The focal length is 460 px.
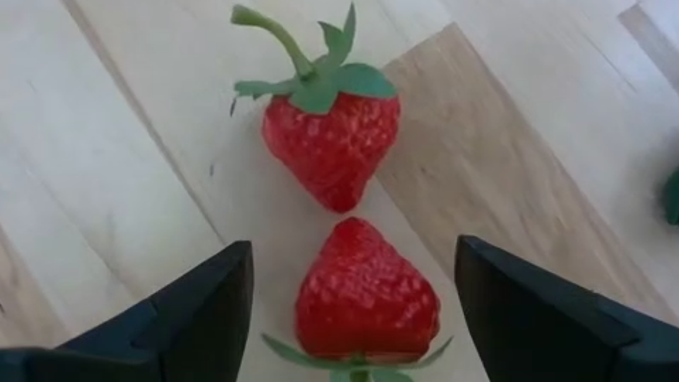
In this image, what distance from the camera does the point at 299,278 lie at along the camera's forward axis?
0.392 ft

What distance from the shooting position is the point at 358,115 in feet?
0.315

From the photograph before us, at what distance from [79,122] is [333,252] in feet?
0.251

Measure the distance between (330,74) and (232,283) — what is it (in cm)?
4.7

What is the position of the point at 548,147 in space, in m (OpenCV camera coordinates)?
(0.059, -0.012, 0.133)

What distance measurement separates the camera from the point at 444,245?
0.411 ft

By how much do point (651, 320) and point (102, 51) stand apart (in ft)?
0.440

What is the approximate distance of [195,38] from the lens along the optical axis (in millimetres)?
124

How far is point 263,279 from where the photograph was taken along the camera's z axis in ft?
0.388

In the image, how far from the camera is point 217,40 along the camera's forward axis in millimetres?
125

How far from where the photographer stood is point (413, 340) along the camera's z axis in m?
0.094

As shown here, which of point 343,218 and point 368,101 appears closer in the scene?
point 368,101

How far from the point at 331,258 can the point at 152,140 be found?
59 mm

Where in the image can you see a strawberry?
(365,290)

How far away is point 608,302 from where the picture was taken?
0.075m

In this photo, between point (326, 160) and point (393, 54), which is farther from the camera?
point (393, 54)

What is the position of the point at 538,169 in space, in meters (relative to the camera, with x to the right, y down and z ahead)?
(0.055, -0.006, 0.132)

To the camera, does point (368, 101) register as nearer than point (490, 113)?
Yes
